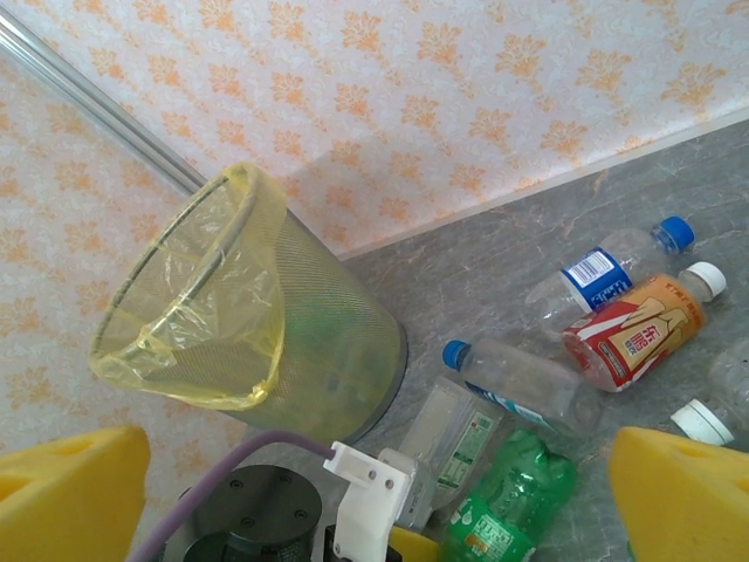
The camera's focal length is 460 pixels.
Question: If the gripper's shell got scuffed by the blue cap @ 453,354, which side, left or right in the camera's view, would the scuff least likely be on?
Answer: left

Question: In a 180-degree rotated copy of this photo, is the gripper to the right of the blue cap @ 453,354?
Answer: yes

